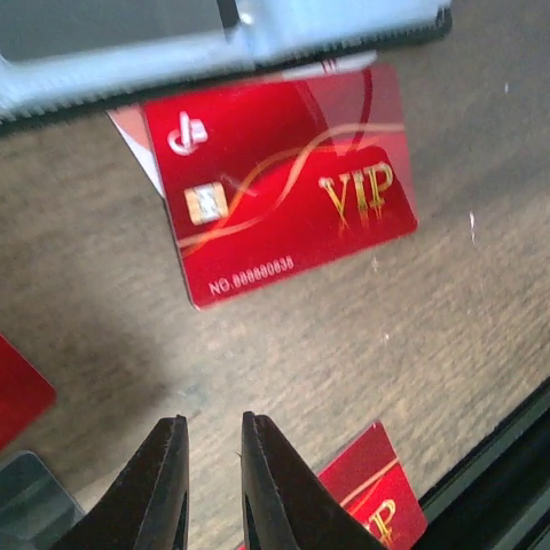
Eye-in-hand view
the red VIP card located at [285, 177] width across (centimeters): 5.3
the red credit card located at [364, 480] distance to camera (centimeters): 14.9
